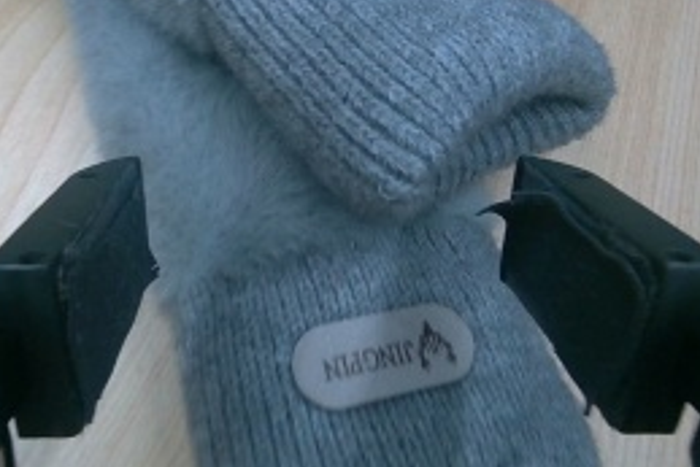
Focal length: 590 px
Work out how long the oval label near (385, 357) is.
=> 4.3 centimetres
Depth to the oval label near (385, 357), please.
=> 13.2 centimetres
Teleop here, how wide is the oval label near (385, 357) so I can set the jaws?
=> 1.8 centimetres
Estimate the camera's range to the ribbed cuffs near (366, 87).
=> 13.0 centimetres
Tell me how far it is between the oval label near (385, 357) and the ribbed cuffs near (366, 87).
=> 6.1 centimetres
